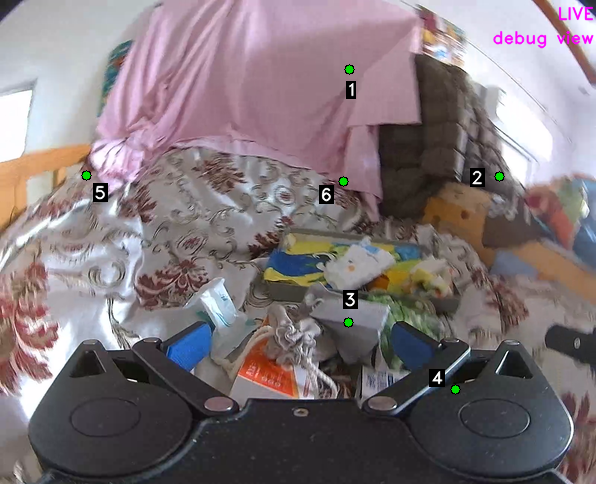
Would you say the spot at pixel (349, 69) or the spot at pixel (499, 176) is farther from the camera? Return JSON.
{"result": "spot at pixel (349, 69)"}
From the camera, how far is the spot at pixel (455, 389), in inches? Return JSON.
{"result_in": 2.4}
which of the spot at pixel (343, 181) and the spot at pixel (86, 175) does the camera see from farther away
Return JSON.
{"result": "spot at pixel (343, 181)"}
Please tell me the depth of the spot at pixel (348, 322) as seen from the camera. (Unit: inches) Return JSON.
{"result_in": 11.9}
